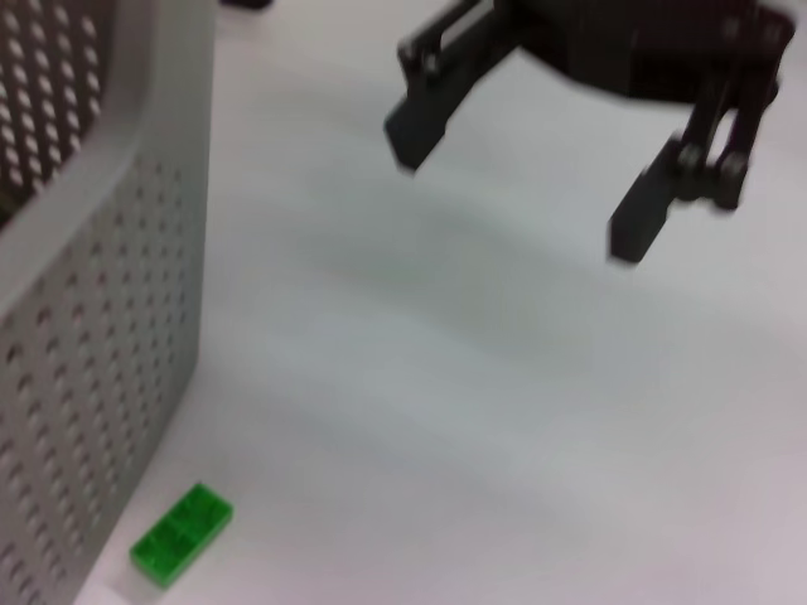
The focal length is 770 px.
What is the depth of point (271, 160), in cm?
38.9
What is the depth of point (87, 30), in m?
0.243
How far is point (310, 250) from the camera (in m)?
0.354
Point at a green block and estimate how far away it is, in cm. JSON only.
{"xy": [183, 536], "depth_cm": 25.0}
